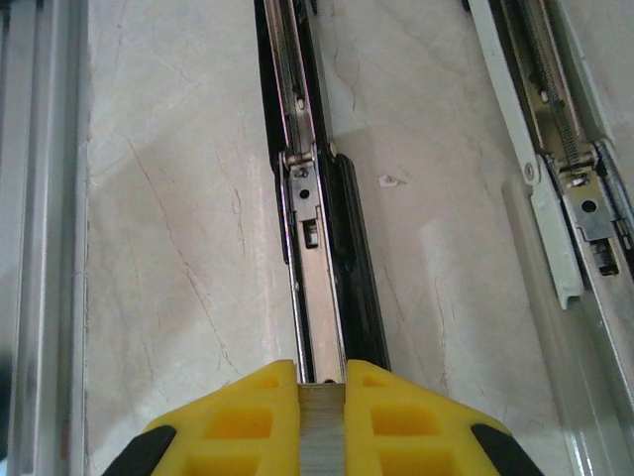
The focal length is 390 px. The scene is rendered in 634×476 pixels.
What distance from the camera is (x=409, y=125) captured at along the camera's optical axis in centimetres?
16.4

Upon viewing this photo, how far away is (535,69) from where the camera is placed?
0.131 metres

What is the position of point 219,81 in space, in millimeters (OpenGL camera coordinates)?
(-48, 81, -199)

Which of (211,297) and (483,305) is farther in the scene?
(211,297)

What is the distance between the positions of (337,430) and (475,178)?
111mm

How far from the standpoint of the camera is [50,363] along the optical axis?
203mm

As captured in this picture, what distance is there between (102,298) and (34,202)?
0.081 m

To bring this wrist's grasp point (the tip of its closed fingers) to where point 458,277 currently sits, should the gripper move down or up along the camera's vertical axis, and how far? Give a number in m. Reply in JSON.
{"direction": "up", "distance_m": 0.021}

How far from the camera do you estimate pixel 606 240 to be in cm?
11.3

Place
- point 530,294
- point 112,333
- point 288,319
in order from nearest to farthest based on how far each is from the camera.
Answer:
point 530,294 → point 288,319 → point 112,333

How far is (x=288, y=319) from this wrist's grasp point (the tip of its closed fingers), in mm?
75

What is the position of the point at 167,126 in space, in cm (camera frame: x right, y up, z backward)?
(-7.6, 6.0, -20.4)

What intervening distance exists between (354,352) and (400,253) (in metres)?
0.044

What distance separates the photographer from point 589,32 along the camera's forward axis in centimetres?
14.8

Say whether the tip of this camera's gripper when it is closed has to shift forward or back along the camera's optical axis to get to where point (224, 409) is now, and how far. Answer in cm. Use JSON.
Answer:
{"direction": "back", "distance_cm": 2.2}

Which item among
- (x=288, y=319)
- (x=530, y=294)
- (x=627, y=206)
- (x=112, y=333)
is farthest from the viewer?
(x=112, y=333)

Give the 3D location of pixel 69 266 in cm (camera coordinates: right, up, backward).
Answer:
(-13.3, -1.5, -21.1)

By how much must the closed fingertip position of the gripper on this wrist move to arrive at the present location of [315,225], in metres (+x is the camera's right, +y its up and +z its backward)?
(0.000, 0.040, -0.050)

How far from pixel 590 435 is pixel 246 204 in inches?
6.16

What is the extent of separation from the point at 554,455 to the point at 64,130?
0.933 feet

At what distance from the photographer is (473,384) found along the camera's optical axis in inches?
5.56

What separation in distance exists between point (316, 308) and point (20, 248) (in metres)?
0.192

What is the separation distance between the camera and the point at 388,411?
7.0cm

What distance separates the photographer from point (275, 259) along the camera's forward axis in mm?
173

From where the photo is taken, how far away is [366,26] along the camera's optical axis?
179mm

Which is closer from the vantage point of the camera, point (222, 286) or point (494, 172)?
point (494, 172)

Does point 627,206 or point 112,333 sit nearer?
point 627,206
